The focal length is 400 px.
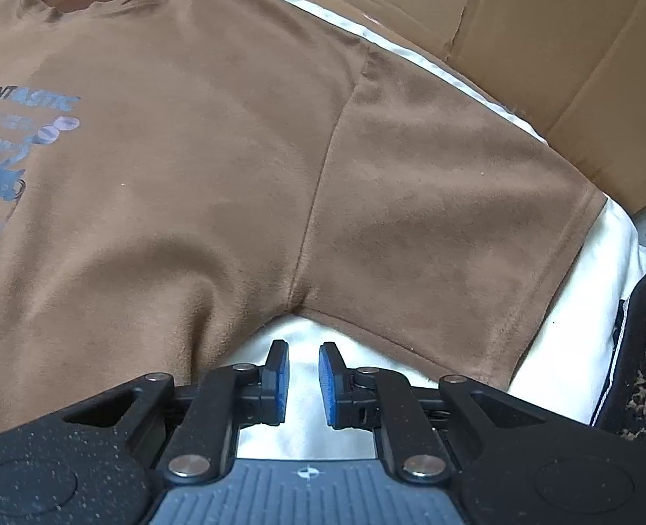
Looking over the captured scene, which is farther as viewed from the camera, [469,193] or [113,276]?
[469,193]

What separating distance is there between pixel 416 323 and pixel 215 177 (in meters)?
0.134

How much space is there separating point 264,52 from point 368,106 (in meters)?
0.090

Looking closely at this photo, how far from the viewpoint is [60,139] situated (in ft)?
0.712

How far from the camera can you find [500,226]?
0.231 meters

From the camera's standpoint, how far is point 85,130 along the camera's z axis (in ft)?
0.731

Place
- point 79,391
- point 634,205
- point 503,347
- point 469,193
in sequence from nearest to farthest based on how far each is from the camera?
point 79,391, point 503,347, point 469,193, point 634,205

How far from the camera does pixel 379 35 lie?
0.315 metres

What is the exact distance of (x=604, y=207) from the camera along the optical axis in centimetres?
25.7

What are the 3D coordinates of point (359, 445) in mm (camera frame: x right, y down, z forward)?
(18, 86, 177)

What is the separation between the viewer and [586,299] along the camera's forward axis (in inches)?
8.61

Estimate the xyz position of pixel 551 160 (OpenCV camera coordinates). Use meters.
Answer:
(0.163, -0.072, 0.247)

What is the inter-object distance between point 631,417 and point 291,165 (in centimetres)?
24.5

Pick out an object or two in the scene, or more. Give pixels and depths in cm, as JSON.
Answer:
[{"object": "brown T-shirt", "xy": [208, 116], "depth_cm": 23.9}]

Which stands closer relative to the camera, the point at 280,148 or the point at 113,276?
the point at 113,276

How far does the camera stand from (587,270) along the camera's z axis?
0.229 meters

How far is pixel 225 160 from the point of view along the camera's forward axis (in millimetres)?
223

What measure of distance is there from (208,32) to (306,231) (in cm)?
19.7
